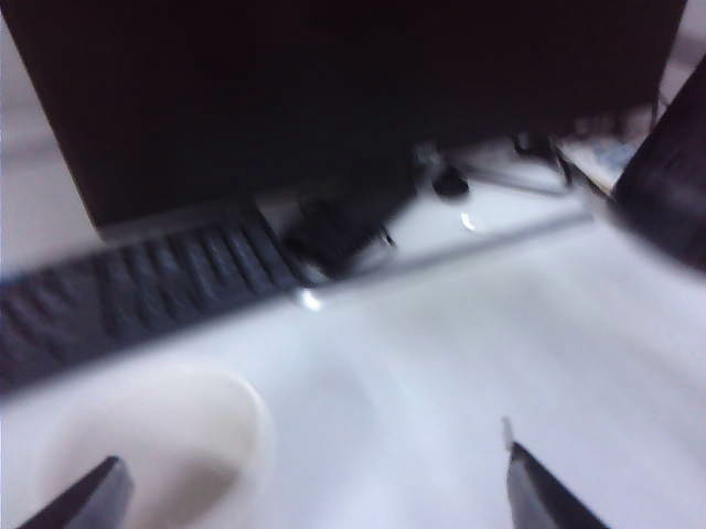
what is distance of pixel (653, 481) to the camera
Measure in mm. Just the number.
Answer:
302
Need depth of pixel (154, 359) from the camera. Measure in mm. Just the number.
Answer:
382
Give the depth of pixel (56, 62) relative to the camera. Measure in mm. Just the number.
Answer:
297
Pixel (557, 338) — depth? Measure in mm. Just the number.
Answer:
392
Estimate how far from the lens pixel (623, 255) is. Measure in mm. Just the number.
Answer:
471
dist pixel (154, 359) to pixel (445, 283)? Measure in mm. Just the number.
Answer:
246
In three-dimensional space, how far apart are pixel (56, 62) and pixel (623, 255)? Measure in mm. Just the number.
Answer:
473
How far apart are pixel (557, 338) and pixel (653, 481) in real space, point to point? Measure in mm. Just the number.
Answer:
118
